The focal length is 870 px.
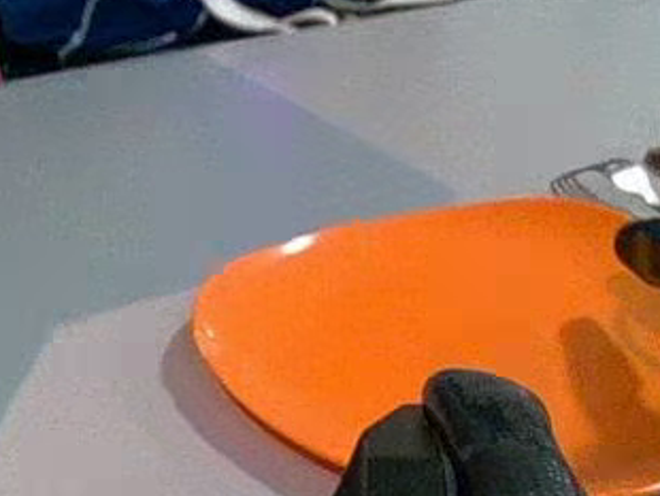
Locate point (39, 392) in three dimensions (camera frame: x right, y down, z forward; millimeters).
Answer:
(-119, 59, 354)

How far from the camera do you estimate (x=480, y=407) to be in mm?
82

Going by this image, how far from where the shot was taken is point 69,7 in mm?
884

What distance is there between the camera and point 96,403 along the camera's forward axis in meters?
0.346

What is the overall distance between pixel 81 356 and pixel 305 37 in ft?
1.819

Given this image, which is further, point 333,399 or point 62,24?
point 62,24

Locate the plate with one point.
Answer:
(467, 324)

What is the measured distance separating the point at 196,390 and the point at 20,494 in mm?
80

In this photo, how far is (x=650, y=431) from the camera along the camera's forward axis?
30.5 cm

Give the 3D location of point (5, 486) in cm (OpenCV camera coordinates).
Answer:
(-11.5, 8.4, 30.4)

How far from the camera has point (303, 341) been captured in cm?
37.1

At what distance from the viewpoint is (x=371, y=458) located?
0.077 m

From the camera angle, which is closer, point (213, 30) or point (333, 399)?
point (333, 399)

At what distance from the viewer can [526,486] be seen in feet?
0.226

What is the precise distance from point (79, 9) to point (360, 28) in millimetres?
277

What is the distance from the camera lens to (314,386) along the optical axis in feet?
1.119

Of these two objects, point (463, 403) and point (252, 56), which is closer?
point (463, 403)

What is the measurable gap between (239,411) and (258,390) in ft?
0.037
